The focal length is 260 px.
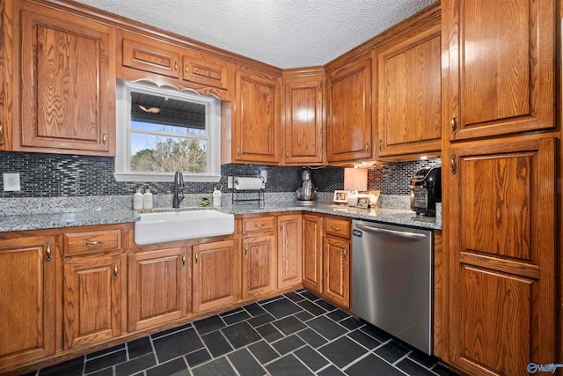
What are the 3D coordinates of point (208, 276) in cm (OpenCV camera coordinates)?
(-60, 73, 211)

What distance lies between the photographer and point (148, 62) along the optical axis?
2100 millimetres

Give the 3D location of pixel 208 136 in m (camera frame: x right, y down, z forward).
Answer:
(-0.78, -0.54, 2.73)

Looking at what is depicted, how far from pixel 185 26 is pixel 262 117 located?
1.04m

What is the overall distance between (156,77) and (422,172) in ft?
7.44

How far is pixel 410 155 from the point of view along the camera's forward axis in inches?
79.0

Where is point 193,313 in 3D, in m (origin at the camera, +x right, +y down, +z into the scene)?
(-0.70, 1.00, 2.04)

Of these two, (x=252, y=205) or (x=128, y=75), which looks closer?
(x=128, y=75)

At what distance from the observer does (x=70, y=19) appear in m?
1.80

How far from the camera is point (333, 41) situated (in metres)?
2.29

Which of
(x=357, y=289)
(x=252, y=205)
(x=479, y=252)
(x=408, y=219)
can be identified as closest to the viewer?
(x=479, y=252)

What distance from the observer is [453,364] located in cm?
148

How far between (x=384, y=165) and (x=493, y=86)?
1261 millimetres

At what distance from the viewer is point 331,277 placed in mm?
2352

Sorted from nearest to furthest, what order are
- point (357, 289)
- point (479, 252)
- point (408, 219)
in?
point (479, 252)
point (408, 219)
point (357, 289)

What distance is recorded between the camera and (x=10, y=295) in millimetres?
1443

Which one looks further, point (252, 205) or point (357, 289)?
point (252, 205)

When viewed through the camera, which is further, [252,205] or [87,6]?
[252,205]

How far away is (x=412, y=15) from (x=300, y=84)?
121cm

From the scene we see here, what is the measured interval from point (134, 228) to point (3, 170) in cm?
103

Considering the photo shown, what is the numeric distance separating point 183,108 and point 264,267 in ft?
5.83

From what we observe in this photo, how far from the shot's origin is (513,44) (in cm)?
124

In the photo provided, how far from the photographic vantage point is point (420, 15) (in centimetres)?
187
